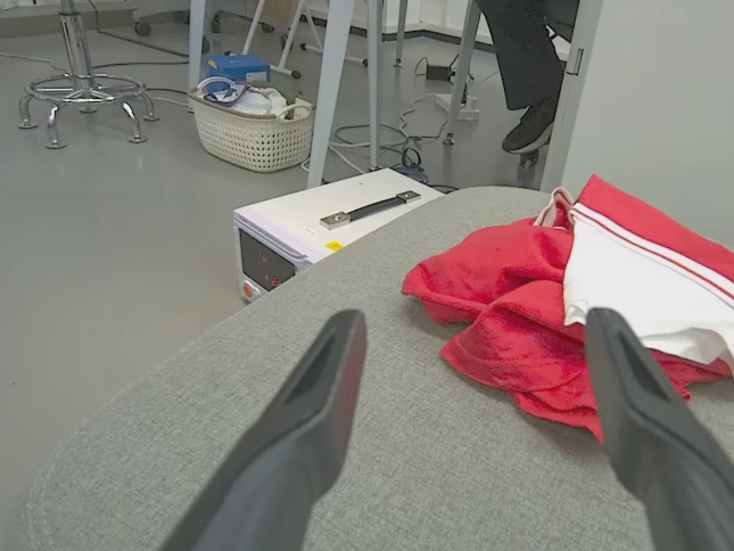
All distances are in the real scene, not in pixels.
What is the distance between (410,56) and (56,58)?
4.944ft

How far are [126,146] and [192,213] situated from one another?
0.51 metres

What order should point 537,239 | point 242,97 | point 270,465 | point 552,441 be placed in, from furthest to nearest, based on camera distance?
point 242,97 > point 537,239 > point 552,441 > point 270,465

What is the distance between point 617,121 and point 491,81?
5.886ft

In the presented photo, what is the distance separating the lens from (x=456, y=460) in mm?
260

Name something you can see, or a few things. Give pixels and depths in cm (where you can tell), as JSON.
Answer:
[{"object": "stool", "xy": [73, 30]}, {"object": "basket", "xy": [254, 125], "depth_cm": 143.4}, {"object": "garment", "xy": [621, 298]}]

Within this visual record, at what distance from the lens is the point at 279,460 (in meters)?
0.07

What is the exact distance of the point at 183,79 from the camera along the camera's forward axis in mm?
2247

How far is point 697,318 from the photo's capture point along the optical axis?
283 millimetres

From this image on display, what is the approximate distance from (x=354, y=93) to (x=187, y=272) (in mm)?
1294

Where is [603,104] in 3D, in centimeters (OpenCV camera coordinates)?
(32.0, -23.4, 72.1)

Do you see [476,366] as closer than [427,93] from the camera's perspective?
Yes

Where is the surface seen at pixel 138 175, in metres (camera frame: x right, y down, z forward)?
(-0.574, -0.253, 1.517)

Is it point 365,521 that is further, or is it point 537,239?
point 537,239

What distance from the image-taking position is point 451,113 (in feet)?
5.76

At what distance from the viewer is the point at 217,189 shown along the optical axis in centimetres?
144.8

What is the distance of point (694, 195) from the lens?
2.251 ft

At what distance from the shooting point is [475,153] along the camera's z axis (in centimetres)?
172.4
